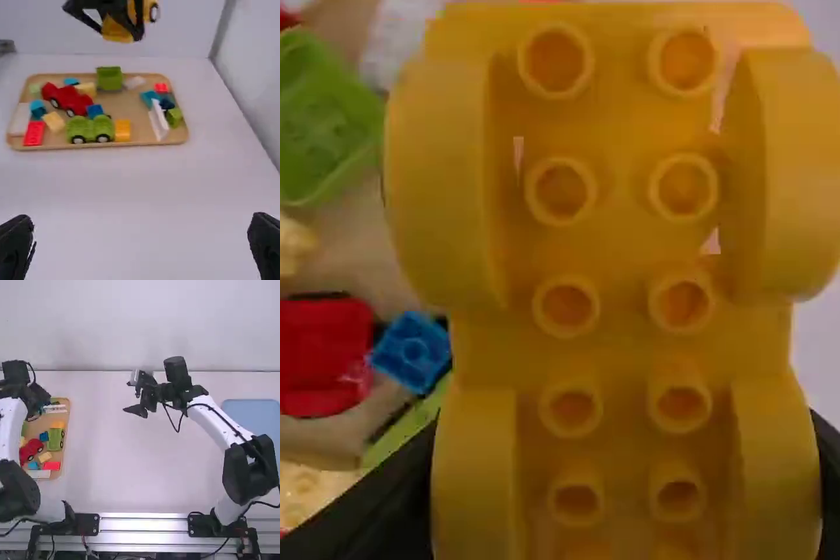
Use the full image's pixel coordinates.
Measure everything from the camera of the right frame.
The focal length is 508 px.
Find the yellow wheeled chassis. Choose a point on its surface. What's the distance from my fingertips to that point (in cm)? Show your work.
Where the fingertips would meet: at (625, 437), depth ≈ 9.5 cm
Yellow wheeled chassis: at (620, 236), depth ≈ 7.4 cm
Forward = object depth - fingertip depth = 7.4 - 9.5 = -2.1 cm
Right of the fingertips ≈ -0.1 cm
Down from the fingertips ≈ -3.7 cm
Straight-line distance = sqrt(forward^2 + right^2 + down^2) = sqrt((-2.1)^2 + (-0.1)^2 + (-3.7)^2) = 4.3 cm
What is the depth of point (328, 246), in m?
0.271
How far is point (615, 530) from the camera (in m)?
0.083
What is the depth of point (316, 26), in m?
0.275
